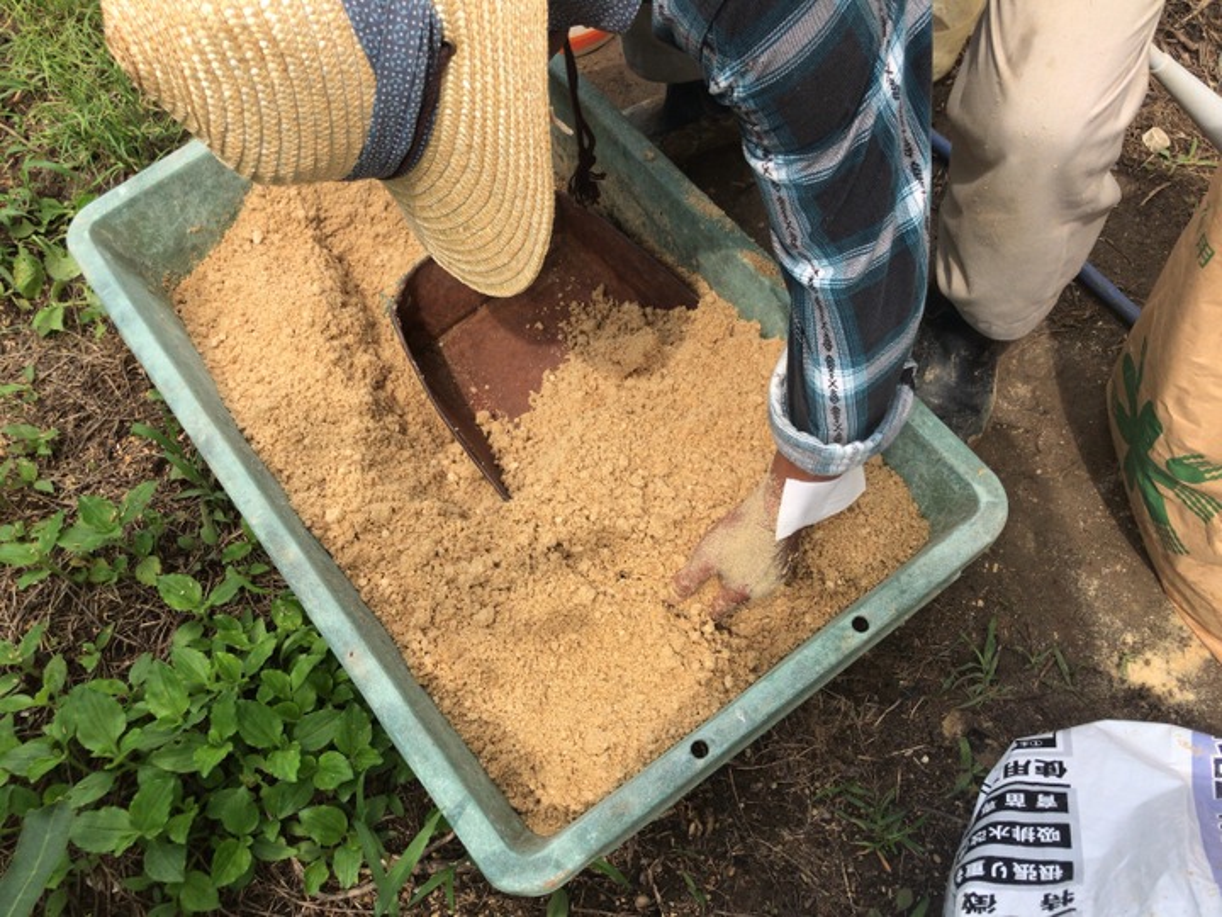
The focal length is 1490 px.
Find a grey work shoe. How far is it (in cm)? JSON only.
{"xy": [956, 369], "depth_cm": 153.2}
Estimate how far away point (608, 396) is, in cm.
143.9
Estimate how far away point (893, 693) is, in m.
1.45
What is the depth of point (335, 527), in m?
1.34
